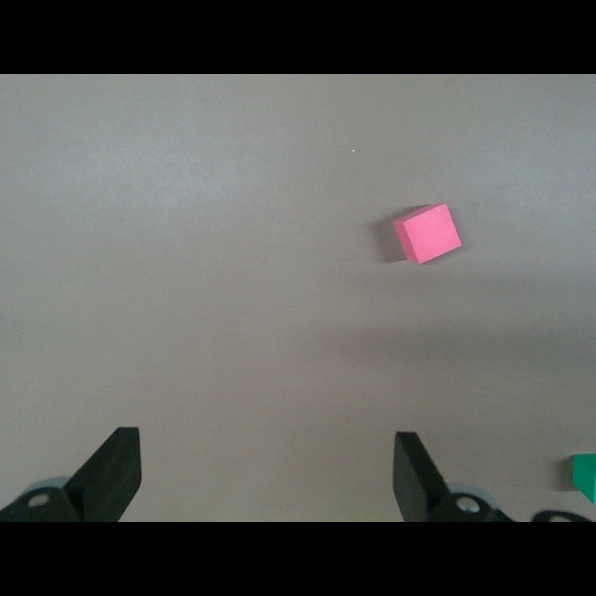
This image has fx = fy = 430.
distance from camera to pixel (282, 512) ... 69 cm
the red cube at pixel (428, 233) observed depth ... 55 cm
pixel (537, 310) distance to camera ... 63 cm
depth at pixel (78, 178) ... 59 cm
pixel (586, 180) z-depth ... 60 cm
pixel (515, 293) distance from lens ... 63 cm
